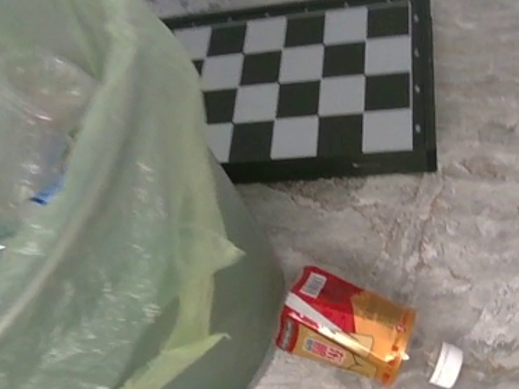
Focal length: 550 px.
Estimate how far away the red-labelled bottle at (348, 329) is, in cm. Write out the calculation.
Real span ≈ 12.9 cm
Edges: (286, 302), (456, 377)
Span in pixels = √((456 - 286)² + (377 - 302)²) = 186 px
Distance = focal length × real span / span in pixels = 550 × 12.9 / 186 = 38.1 cm
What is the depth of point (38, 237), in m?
0.174
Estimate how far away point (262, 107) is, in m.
0.494
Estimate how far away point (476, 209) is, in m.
0.454
